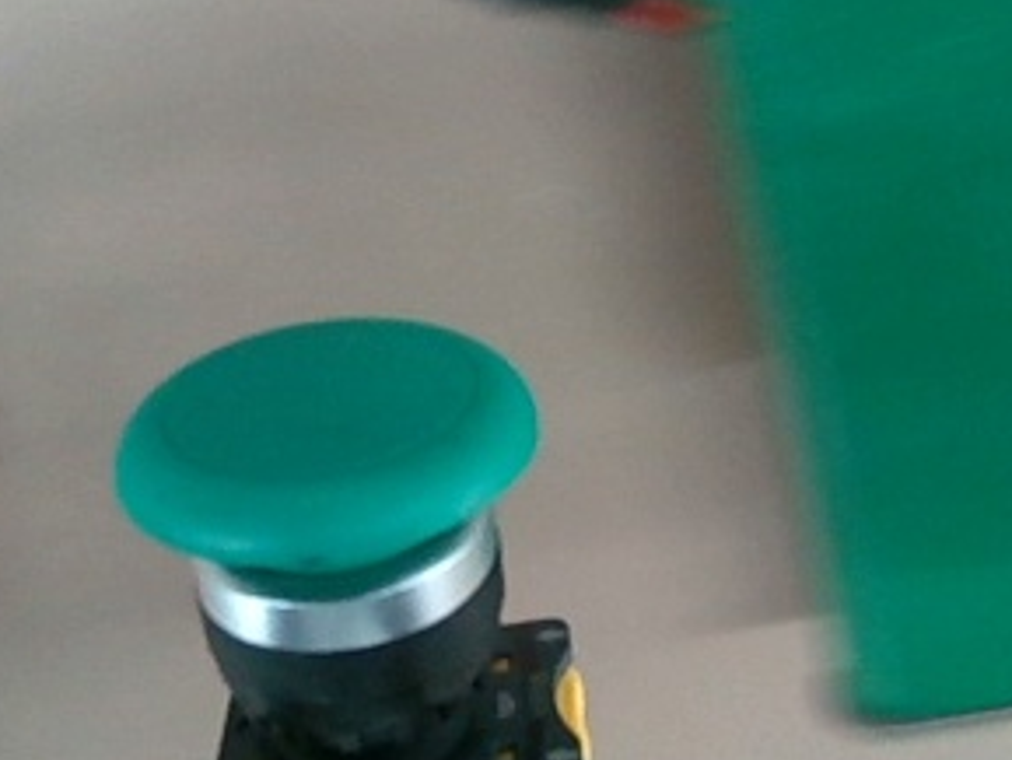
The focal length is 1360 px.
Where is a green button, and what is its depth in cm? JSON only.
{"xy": [320, 446], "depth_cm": 12.5}
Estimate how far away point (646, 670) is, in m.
0.341
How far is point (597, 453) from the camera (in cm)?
31.8
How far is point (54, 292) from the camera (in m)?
0.311
